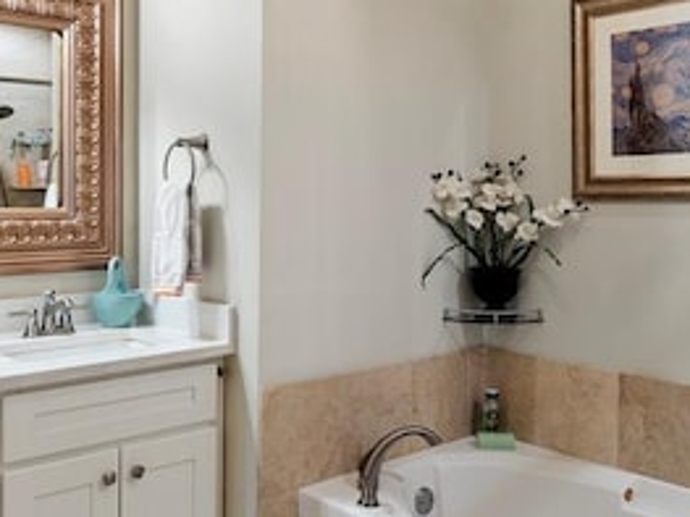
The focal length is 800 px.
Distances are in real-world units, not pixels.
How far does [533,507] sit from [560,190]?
1.06 meters

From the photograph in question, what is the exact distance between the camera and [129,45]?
2.79 meters

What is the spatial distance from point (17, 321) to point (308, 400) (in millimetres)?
975

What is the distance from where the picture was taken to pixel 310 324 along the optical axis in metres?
2.48

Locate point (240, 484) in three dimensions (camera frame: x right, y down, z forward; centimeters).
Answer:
(-31, 66, 245)

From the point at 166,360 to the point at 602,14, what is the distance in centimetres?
177

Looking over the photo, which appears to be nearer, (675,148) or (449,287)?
(675,148)

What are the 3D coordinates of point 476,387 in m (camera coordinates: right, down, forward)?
(0.48, 0.46, 3.00)

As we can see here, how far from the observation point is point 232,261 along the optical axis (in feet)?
7.96

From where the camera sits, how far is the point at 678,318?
2.50 meters

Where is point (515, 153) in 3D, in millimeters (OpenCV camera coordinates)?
(625, -392, 2913)

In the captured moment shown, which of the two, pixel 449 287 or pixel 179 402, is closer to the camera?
pixel 179 402

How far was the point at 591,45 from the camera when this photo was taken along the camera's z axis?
264cm

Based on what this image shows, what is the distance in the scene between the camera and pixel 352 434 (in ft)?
8.54

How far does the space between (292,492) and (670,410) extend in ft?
3.88

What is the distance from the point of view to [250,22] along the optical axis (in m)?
2.31

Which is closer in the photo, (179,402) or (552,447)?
(179,402)

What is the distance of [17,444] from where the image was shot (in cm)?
207

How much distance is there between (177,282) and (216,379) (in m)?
0.31

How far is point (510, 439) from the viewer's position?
9.28ft

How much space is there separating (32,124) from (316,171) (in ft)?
3.20
